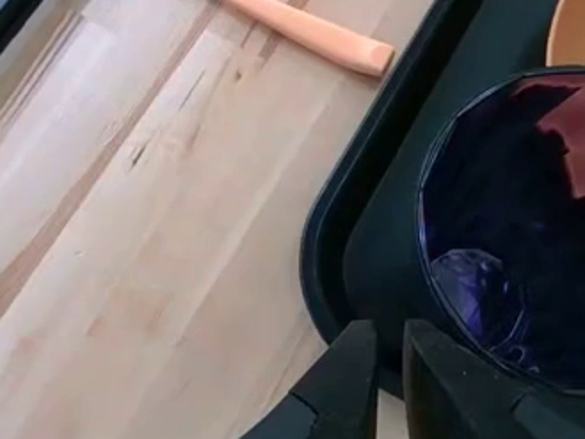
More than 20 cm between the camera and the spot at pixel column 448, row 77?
yes
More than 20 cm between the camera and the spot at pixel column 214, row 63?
yes
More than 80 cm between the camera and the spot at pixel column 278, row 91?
no
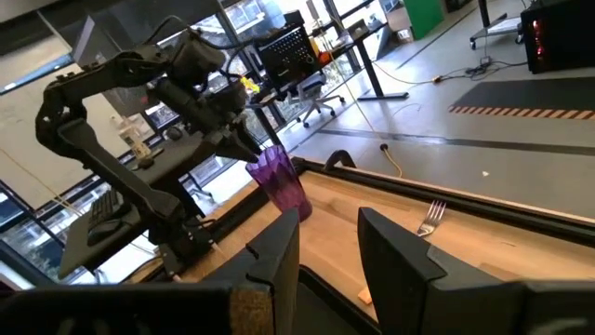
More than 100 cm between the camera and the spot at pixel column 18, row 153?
yes
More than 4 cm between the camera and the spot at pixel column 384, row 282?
yes
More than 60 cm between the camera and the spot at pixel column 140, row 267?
yes
